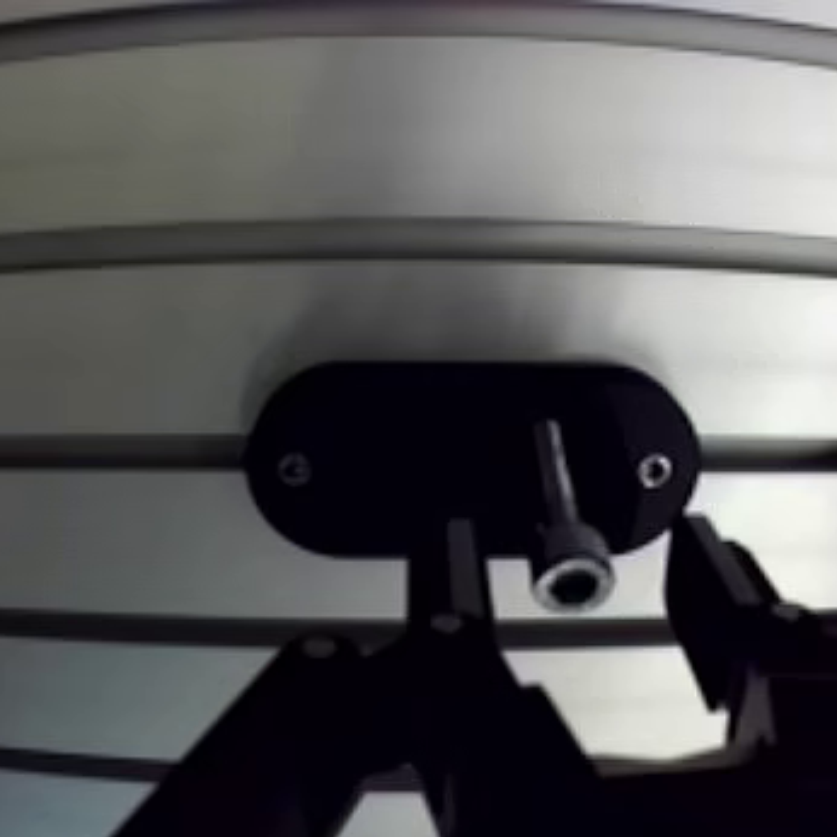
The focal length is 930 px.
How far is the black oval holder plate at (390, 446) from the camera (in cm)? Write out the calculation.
Actual size ~ 10.3 cm
Opposite edges: (245, 460), (697, 460)
Size in pixels = 697 - 245 = 452 px
Depth = focal length * actual size / size in pixels = 930 * 10.3 / 452 = 21.2 cm
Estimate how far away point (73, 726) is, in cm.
24.8
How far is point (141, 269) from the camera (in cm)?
20.1
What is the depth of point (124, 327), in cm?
20.6
